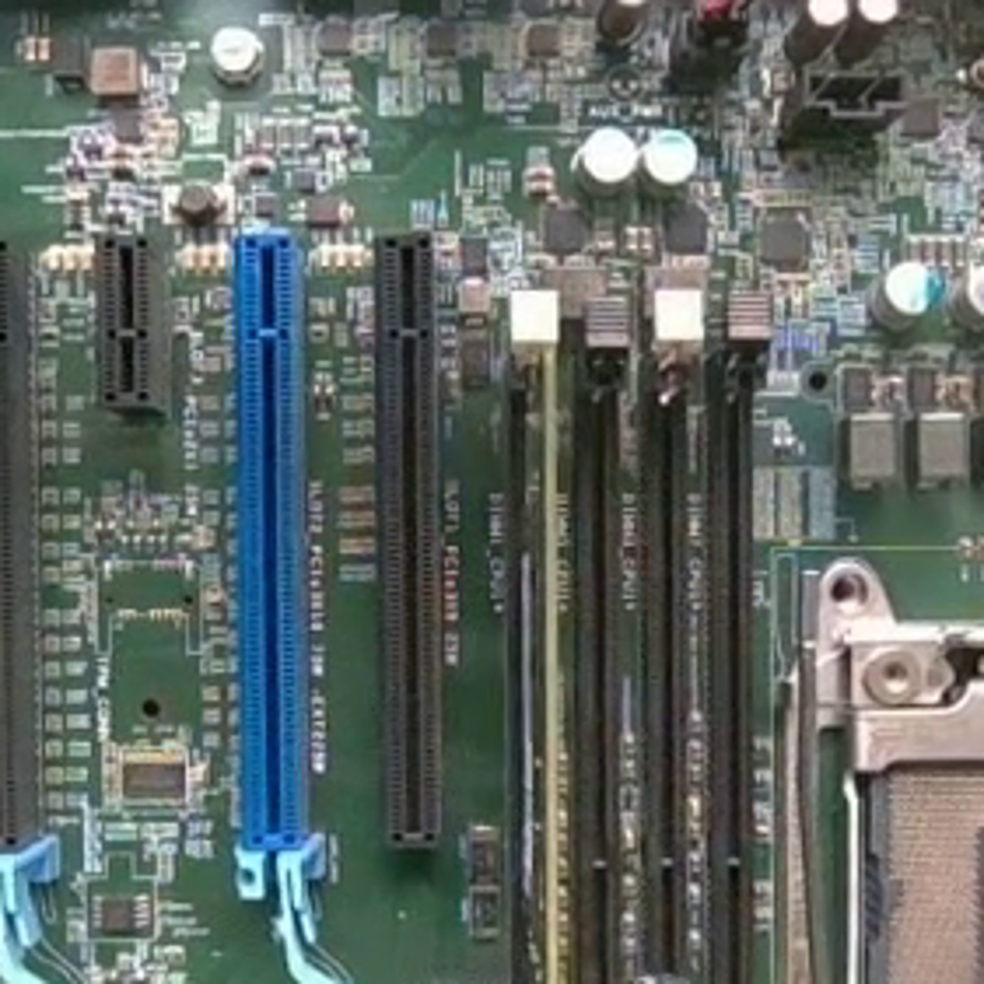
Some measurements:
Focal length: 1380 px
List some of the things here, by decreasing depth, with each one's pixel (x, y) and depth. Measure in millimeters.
black memory slot: [667, 618]; 211 mm
black expansion slot: [407, 379]; 205 mm
blue expansion slot: [271, 604]; 205 mm
black expansion slot: [134, 330]; 200 mm

